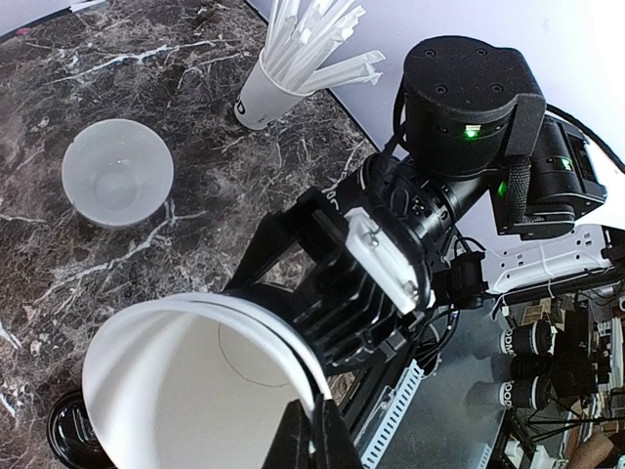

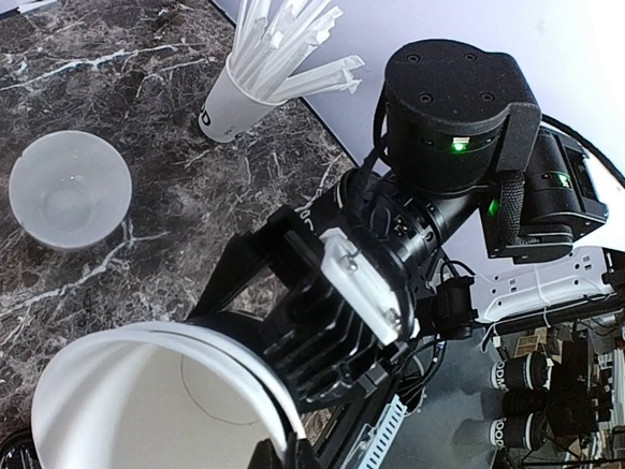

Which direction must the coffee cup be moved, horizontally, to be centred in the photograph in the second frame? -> Right
